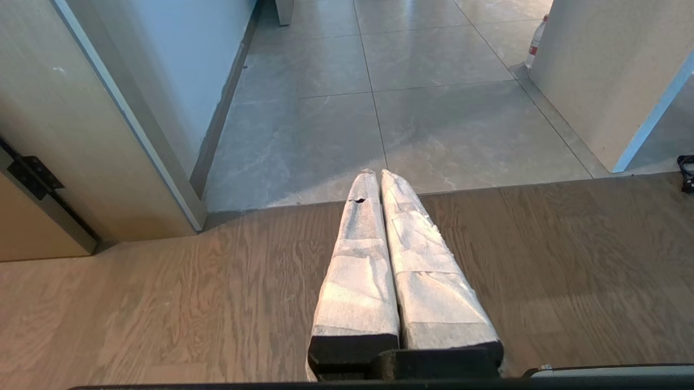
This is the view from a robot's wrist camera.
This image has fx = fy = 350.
(1) am i right that the spot at [258, 215] is further from camera than the spot at [98, 95]
Solution: Yep
(2) Camera distance of the spot at [284, 349]? (in millimeters) A rough figure will do.
Solution: 756
(3) depth from camera for the spot at [212, 329]
(in millimeters) A rough figure will do.
Solution: 795
(4) depth check: the spot at [200, 61] beyond the spot at [297, 316]?
Solution: Yep
(5) What's the distance from my viewpoint to the spot at [426, 125]? (in millimeters) A rough figure will do.
Solution: 1269
(6) Judging from the image, how far is the spot at [426, 125] from the spot at [297, 316]? (in millimeters) A rough figure will do.
Solution: 819
